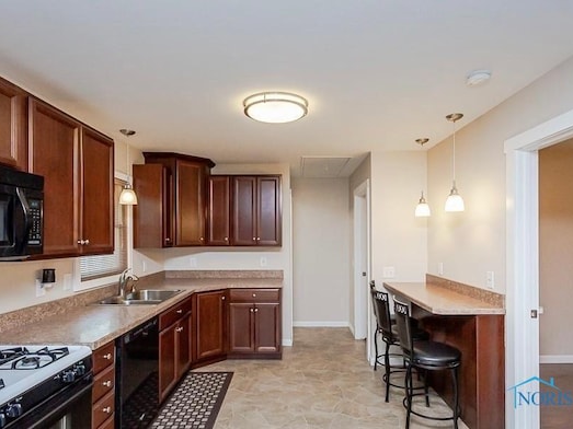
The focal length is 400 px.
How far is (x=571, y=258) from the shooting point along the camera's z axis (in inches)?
174

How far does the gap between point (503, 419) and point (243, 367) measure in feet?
8.14

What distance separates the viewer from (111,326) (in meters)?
2.47

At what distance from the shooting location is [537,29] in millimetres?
1822

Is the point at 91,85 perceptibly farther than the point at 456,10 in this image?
Yes

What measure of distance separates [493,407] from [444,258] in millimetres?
1395

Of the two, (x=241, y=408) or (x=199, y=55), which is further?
(x=241, y=408)

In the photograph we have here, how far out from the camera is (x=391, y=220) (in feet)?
14.2

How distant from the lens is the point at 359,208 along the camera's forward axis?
5.49 meters

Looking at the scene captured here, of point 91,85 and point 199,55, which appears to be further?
point 91,85

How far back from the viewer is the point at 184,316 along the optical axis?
12.7ft

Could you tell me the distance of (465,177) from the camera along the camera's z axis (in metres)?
3.44

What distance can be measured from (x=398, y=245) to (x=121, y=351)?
2944mm

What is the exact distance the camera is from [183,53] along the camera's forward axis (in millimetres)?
2018

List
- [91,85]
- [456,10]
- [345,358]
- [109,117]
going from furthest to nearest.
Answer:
1. [345,358]
2. [109,117]
3. [91,85]
4. [456,10]

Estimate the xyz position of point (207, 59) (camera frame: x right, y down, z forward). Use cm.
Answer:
(-41, -81, 210)

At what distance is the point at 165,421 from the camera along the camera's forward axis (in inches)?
119

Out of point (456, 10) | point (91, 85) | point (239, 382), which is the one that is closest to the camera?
point (456, 10)

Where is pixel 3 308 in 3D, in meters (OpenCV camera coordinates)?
(-1.68, 0.56, 2.35)

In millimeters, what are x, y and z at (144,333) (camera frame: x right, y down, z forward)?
(-1004, 837, 2806)

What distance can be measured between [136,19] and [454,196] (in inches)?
99.5

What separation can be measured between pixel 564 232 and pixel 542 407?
2028mm

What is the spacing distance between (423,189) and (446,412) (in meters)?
2.16
